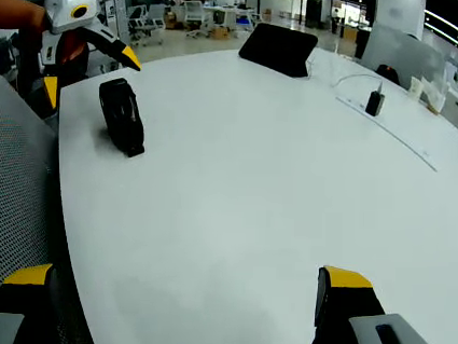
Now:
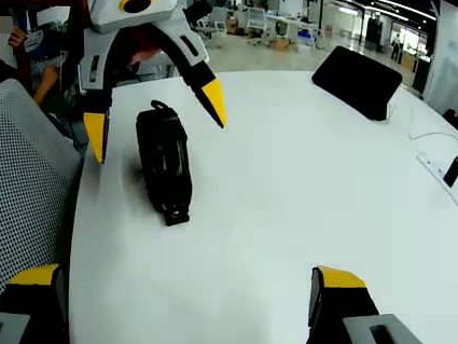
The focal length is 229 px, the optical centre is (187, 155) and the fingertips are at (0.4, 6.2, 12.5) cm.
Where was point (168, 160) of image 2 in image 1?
[125, 108]
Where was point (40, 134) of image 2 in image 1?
[23, 117]
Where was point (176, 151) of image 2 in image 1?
[129, 103]
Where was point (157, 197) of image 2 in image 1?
[120, 138]
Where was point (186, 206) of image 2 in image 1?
[141, 144]
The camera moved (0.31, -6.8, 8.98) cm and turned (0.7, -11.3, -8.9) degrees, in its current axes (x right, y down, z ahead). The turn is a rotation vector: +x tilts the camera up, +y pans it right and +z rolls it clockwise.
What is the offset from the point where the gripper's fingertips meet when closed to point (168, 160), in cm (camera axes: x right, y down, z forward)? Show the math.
Match in image 1: (125, 108)
Lens distortion: small
Without the rotation = (125, 108) rotated by (-0.7, 11.3, 8.9) degrees = (179, 107)
Shift in y = 107 − 160 = -53 px
Pixels from centre = 107 − 155 = -48 px
Depth = (focal length × move down − pixels from centre × move ahead) / shift = (229 × (-6.8) − (-48) × 8.98) / (-53) = (-1557.2 − (-431.04)) / (-53) = -1126.16 / (-53) = 21.2 cm
Right of the camera = (x − centre x) × depth / focal length = (168 − 187) × 21.2 / 229 = -1.8 cm
Down from the camera = (y − centre y) × depth / focal length = (160 − 155) × 21.2 / 229 = 0.5 cm
Offset = (right, down, depth) − fingertips = (-1.8, 0.5, 21.2) − (0.4, 6.2, 12.5) = (-2.2, -5.7, 8.7) cm
Would closing now pinch that exact spot? no
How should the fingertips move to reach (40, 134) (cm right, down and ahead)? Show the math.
Match in image 1: (23, 117)
Lens distortion: too large to triangulate
Estimated depth ≈ 26.4 cm
Right of the camera ≈ -20.1 cm
Down from the camera ≈ -2.9 cm
Offset = (right, down, depth) − fingertips = (-20.1, -2.9, 26.4) − (0.4, 6.2, 12.5) = (-20.5, -9.1, 13.9) cm
Would closing now pinch that exact spot? no
